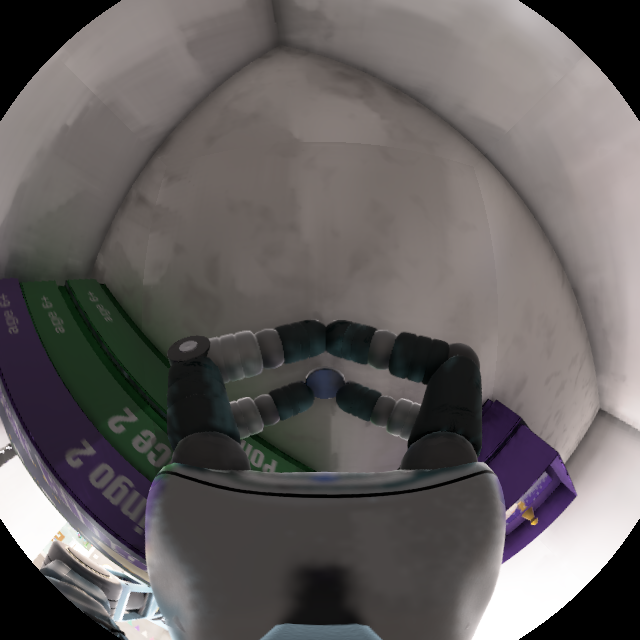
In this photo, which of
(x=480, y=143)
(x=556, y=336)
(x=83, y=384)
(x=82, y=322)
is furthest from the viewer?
(x=556, y=336)

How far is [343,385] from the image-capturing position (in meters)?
0.114

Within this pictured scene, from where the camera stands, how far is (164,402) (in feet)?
0.395

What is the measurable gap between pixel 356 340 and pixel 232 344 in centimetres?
4.6

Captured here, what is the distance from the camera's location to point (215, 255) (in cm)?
14.8

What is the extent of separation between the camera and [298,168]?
0.139 metres

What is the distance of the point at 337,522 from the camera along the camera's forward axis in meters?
0.023

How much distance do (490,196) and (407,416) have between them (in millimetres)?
193

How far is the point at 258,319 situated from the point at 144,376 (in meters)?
0.095

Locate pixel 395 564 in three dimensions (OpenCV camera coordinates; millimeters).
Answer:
(10, 32, 16)

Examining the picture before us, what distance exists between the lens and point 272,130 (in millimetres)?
133

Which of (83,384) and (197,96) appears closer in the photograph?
(83,384)

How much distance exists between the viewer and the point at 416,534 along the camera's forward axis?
0.020 metres

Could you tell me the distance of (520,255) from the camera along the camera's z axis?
14.5 cm

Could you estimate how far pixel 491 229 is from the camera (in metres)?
0.143

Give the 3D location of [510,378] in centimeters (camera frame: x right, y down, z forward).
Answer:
(18.7, 5.7, 16.2)

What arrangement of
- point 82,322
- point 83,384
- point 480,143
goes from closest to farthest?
point 83,384
point 82,322
point 480,143

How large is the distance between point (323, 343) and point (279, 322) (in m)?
0.071

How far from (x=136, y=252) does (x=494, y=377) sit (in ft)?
1.121

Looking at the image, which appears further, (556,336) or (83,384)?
(556,336)

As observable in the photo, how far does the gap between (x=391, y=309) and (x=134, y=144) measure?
260 mm

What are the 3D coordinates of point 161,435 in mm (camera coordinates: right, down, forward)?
(-93, 68, 99)
